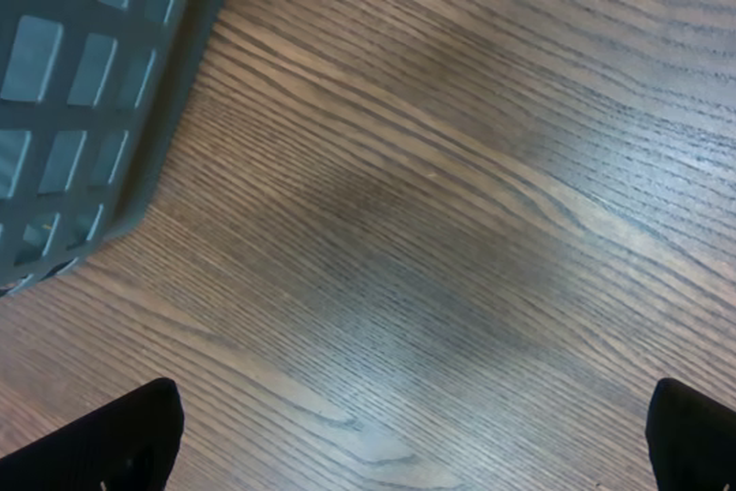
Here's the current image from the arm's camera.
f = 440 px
Does the grey plastic basket at (x=83, y=63) lie closer than 10cm to the tips of the claw? Answer yes or no. Answer: no
